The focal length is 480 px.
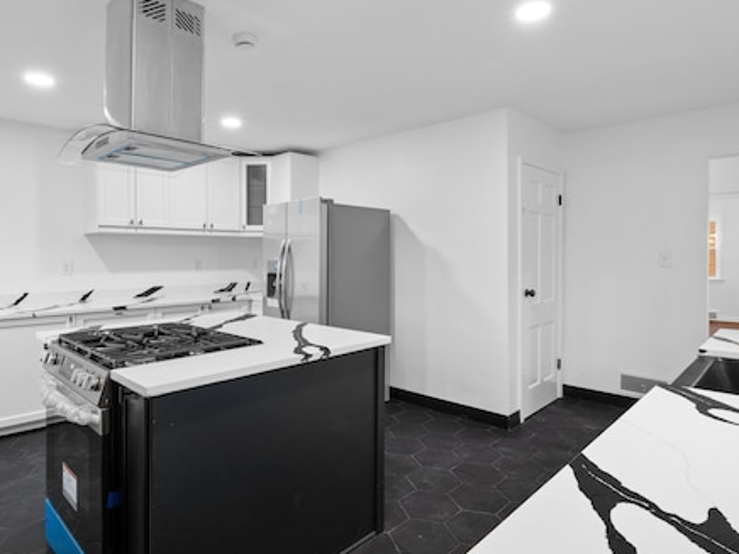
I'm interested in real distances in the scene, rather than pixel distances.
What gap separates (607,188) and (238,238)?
3.63m

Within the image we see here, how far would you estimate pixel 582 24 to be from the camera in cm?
220

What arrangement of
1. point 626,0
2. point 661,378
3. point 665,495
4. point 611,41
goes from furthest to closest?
point 661,378
point 611,41
point 626,0
point 665,495

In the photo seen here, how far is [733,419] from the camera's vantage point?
116 centimetres

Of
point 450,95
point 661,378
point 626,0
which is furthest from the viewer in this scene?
point 661,378

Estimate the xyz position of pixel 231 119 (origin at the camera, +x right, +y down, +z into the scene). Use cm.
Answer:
(-110, -126, 372)

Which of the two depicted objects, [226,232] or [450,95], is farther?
[226,232]

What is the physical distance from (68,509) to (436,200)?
3.05 meters

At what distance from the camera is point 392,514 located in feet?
8.01

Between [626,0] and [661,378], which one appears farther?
[661,378]

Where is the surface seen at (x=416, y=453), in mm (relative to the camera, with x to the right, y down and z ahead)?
(291, 1113, 3162)

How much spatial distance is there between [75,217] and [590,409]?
15.0 feet

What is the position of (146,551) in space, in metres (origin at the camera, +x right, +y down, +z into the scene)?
(-0.69, 0.84, 1.52)

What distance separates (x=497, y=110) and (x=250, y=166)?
8.41 feet

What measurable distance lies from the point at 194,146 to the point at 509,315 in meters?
2.48

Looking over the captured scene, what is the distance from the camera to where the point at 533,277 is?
3.81 meters

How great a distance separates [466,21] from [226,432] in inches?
79.7

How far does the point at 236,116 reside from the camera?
11.9 feet

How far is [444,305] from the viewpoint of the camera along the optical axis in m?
3.90

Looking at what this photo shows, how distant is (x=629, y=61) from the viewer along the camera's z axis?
263cm

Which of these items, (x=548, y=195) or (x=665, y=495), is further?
(x=548, y=195)

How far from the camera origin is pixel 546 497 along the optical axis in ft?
2.51

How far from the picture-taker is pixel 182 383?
1480mm
